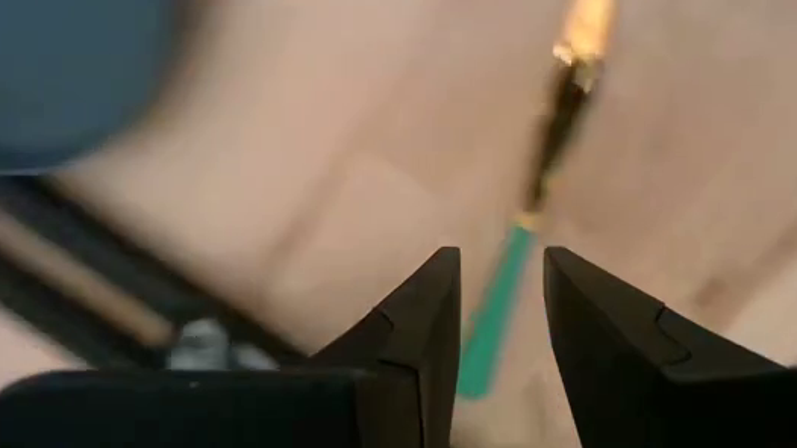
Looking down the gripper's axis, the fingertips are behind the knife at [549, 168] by 12.5 centimeters.
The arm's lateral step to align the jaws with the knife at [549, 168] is 3.4 centimeters right.
